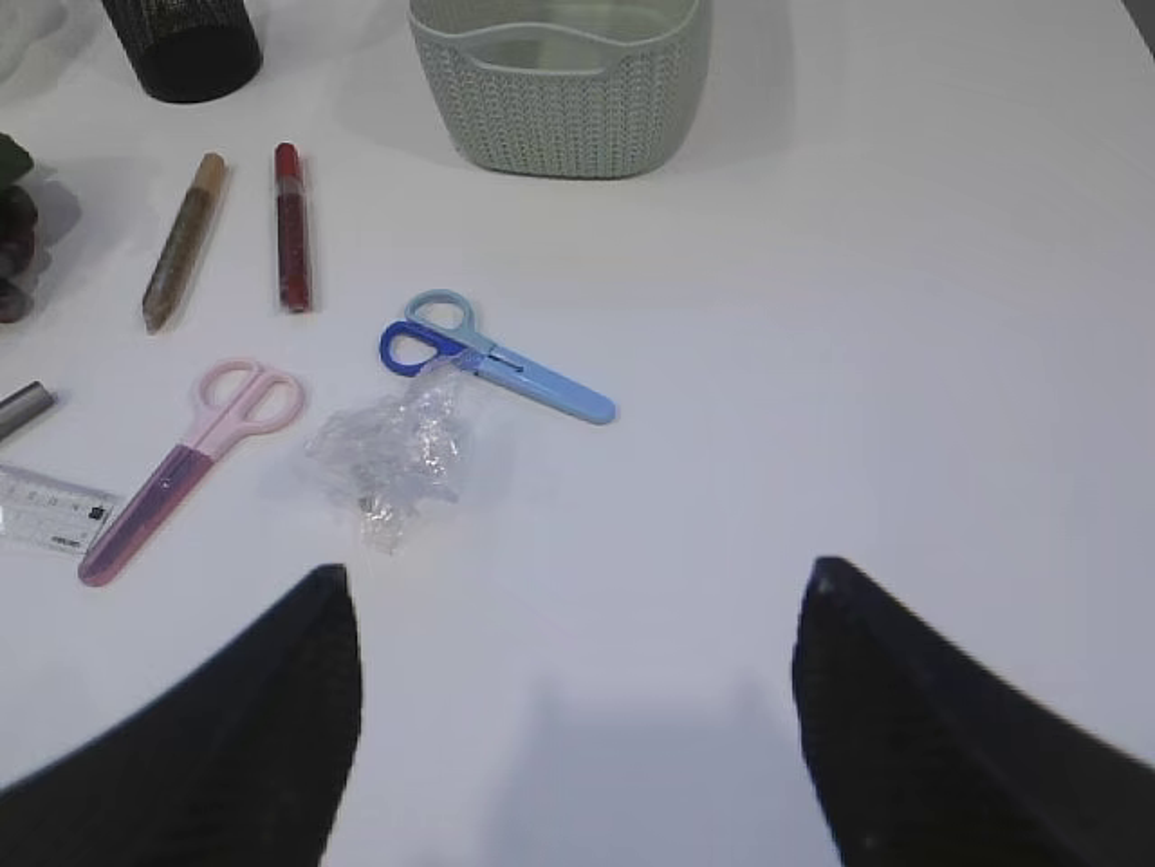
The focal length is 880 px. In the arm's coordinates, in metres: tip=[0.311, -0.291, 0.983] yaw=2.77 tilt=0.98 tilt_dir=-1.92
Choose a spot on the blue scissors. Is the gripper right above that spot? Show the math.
Blue scissors: pixel (497, 362)
Spot straight below the gripper: (577, 811)
Offset right in the picture ≈ -0.036 m
Offset up in the picture ≈ 0.196 m
Picture right, in the arm's axes = (cos(yaw), sin(yaw)) = (cos(2.77), sin(2.77)) = (-0.932, 0.363)
Picture up, in the arm's axes = (-sin(yaw), cos(yaw)) = (-0.363, -0.932)
Move = offset right * picture right + offset up * picture up = -0.036 * (-0.932, 0.363) + 0.196 * (-0.363, -0.932) = (-0.038, -0.196) m
Goal = tip + move = (0.311, -0.291) + (-0.038, -0.196) = (0.273, -0.487) m
Distance to move = sqrt((-0.038)^2 + (-0.196)^2) = 0.200 m
Lined up (within 0.02 m)? 0.200 >= 0.02, so no
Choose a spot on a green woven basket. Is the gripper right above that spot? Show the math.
Green woven basket: pixel (562, 82)
Spot straight below the gripper: (577, 811)
Offset right in the picture ≈ -0.004 m
Offset up in the picture ≈ 0.326 m
Picture right, in the arm's axes = (cos(yaw), sin(yaw)) = (cos(2.77), sin(2.77)) = (-0.932, 0.363)
Picture up, in the arm's axes = (-sin(yaw), cos(yaw)) = (-0.363, -0.932)
Move = offset right * picture right + offset up * picture up = -0.004 * (-0.932, 0.363) + 0.326 * (-0.363, -0.932) = (-0.115, -0.305) m
Goal = tip + move = (0.311, -0.291) + (-0.115, -0.305) = (0.196, -0.596) m
Distance to move = sqrt((-0.115)^2 + (-0.305)^2) = 0.326 m
Lined up (within 0.02 m)? 0.326 >= 0.02, so no
